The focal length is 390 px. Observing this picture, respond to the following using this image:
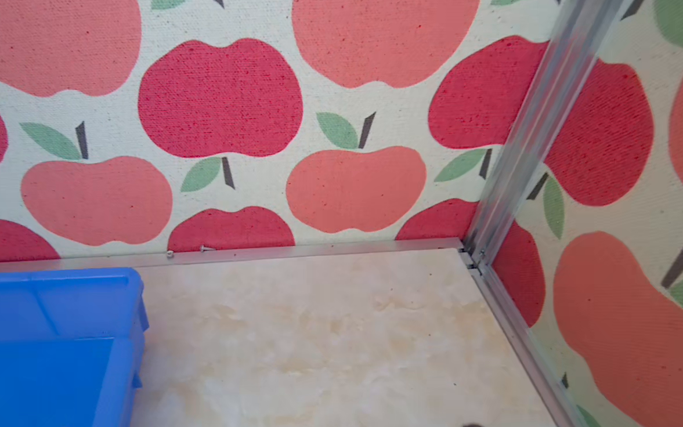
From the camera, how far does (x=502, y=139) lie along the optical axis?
1.778 ft

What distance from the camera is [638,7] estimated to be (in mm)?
416

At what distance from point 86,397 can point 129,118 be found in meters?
0.281

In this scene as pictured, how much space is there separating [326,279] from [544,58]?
334mm

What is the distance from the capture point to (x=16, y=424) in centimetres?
30.3

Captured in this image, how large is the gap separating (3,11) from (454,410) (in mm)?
567

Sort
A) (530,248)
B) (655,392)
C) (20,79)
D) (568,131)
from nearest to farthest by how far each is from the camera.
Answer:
(20,79) → (655,392) → (568,131) → (530,248)

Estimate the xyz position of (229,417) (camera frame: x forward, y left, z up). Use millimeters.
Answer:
(360, 110, -186)

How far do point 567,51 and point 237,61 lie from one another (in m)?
0.342

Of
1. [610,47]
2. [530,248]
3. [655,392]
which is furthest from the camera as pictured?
[530,248]

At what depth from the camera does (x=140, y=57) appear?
37.7 cm

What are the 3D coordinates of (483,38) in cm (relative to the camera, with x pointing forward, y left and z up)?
(45.6, -14.3, 17.3)

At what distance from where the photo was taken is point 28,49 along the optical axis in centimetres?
34.2

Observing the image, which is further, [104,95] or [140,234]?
[140,234]

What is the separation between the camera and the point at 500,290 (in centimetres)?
59.0

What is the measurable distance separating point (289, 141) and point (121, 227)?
0.254m

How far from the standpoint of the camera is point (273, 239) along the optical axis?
556 millimetres

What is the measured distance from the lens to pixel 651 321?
0.408 metres

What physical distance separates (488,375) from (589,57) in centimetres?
32.1

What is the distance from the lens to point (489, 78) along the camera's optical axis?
48.7 cm

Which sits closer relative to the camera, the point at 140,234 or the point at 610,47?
the point at 610,47

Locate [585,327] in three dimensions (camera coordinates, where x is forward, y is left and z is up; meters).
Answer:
(0.476, -0.254, -0.116)

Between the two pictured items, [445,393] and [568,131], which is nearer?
[445,393]
